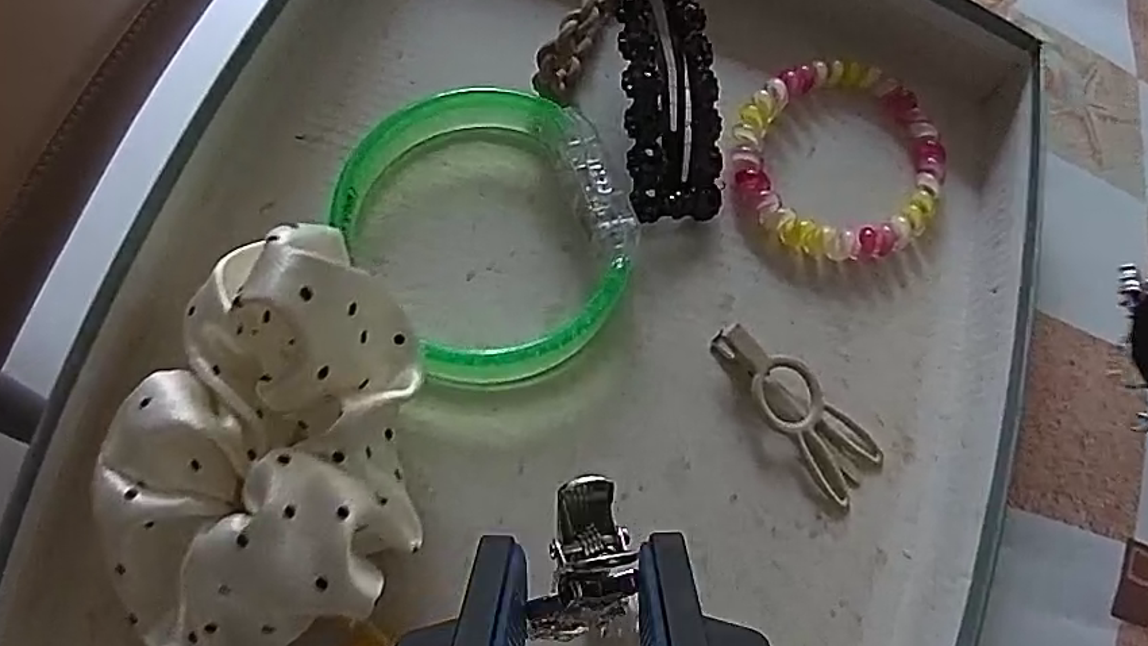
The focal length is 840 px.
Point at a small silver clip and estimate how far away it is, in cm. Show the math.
Position in the image: (592, 558)
Edges: (571, 636), (611, 485)
Size in the image = sqrt((611 - 571)^2 + (636 - 485)^2) = 156 px
Actual size ≈ 2.6 cm
Depth = focal length * actual size / size in the image = 840 * 2.6 / 156 = 14.0 cm
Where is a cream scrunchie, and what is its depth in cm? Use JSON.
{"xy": [247, 480], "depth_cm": 15.0}
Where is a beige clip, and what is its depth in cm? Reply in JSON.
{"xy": [832, 443], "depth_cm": 20.8}
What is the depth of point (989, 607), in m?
0.205
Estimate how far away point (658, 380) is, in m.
0.206
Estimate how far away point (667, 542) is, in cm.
11.6
